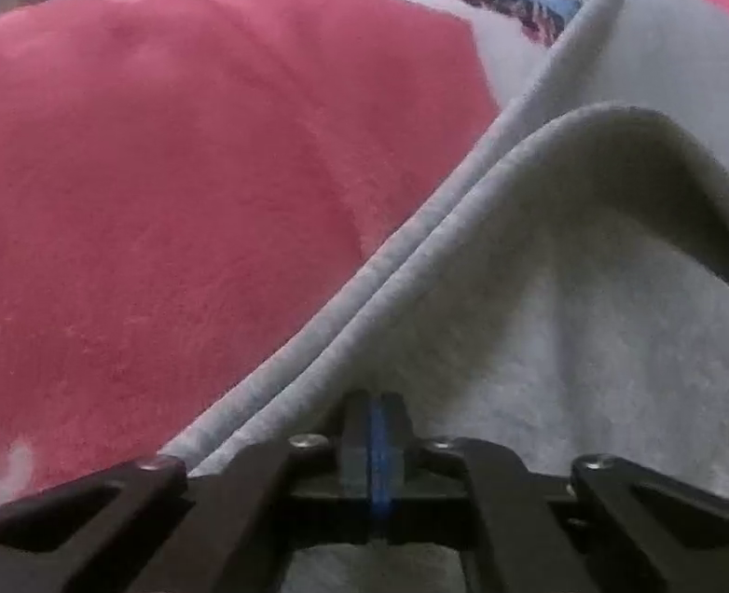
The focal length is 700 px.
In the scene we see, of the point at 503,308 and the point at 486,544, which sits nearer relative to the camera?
the point at 486,544

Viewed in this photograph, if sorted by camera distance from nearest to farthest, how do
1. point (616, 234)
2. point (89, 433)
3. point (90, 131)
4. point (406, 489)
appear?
point (406, 489) → point (89, 433) → point (90, 131) → point (616, 234)

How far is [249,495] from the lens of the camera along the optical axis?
8.7 centimetres

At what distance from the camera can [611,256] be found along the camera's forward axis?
0.664ft

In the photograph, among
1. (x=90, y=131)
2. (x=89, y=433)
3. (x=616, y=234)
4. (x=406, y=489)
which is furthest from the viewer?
(x=616, y=234)

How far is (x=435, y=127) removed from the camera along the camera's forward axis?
0.704ft

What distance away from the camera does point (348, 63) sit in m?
0.210

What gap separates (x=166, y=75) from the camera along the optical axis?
6.86 inches

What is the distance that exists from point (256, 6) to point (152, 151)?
0.255 ft

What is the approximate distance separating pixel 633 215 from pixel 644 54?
0.459ft

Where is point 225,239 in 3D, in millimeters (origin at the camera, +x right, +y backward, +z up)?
(-32, -159, 13)

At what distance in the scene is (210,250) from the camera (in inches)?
6.16

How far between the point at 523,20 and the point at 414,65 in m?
0.094

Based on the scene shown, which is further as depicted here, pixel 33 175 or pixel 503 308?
pixel 503 308

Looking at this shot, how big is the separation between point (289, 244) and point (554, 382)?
0.077 m

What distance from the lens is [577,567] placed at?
68 mm

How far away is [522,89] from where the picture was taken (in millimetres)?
241

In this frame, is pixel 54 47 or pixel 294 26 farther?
pixel 294 26

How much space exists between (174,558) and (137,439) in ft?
0.209

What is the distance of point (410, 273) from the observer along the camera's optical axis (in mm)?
162

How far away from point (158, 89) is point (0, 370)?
86 millimetres

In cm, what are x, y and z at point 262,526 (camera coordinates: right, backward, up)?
(-1.3, -8.3, -2.9)

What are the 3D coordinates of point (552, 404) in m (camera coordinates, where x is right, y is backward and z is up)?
(0.048, -0.174, -0.028)
